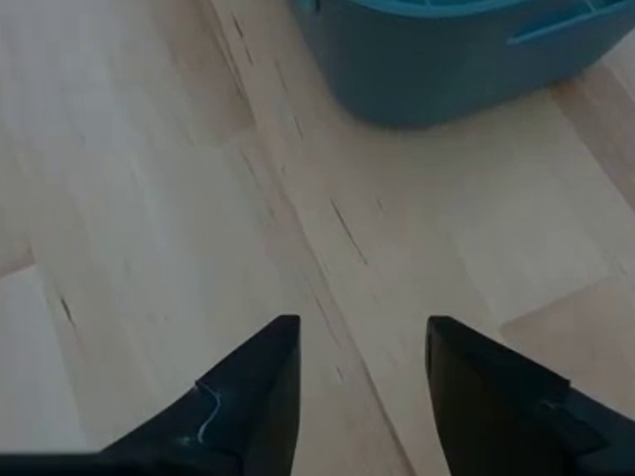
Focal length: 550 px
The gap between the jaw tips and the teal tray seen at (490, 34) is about 8.9 cm.
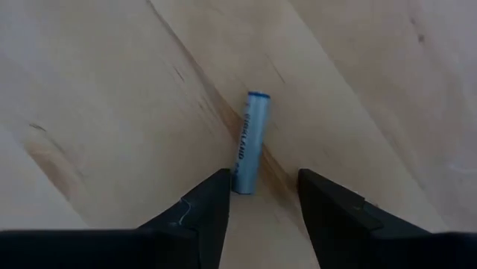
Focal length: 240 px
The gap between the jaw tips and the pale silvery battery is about 2.0 cm.
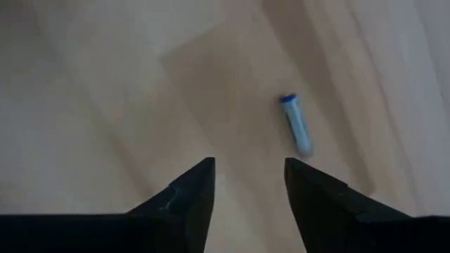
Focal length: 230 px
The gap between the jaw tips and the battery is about 5.9 cm.
